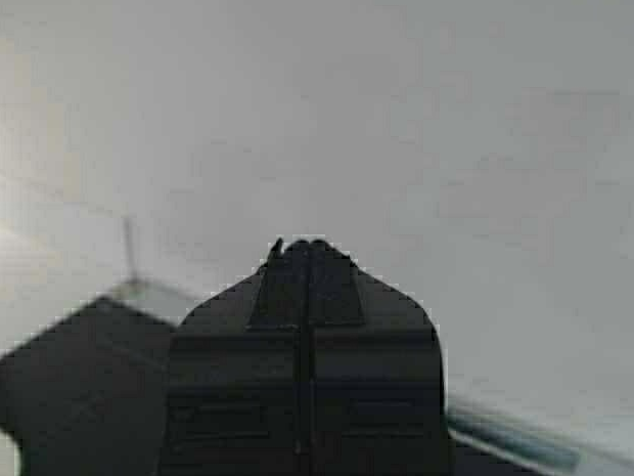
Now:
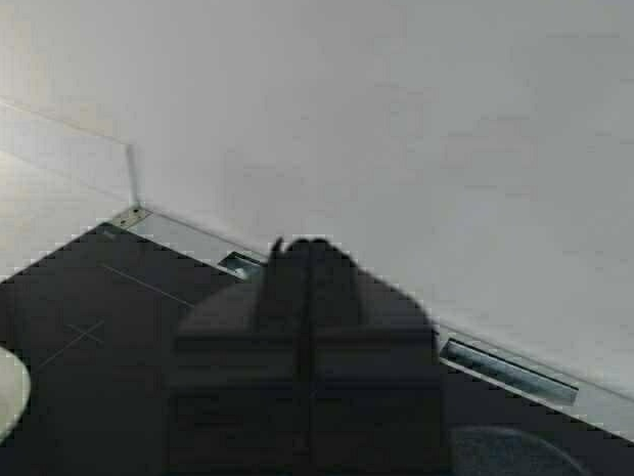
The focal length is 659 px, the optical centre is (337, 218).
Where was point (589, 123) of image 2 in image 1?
[573, 191]
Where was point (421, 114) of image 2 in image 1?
[411, 185]
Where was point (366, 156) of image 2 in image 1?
[359, 226]
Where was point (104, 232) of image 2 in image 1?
[104, 306]
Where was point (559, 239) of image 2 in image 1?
[551, 304]
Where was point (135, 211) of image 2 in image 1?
[132, 284]
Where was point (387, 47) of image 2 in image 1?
[376, 122]
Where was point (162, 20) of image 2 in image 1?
[159, 99]
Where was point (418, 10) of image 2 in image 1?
[405, 87]
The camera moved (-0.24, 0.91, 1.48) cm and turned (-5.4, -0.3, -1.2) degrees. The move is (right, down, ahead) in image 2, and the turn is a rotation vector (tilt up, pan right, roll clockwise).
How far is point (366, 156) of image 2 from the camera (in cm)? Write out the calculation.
Match in image 1: (359, 226)
Lens distortion: small
Without the rotation = (359, 226) rotated by (5.4, 0.3, 1.2) degrees = (363, 164)
Disparity in y = 164 - 156 = 8 px, too small to triangulate
Depth ≈ 75.0 cm
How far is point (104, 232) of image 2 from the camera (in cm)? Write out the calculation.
Match in image 1: (104, 306)
Lens distortion: small
Without the rotation = (104, 306) rotated by (5.4, 0.3, 1.2) degrees = (109, 238)
Disparity in y = 238 - 232 = 6 px, too small to triangulate
Depth ≈ 96.6 cm
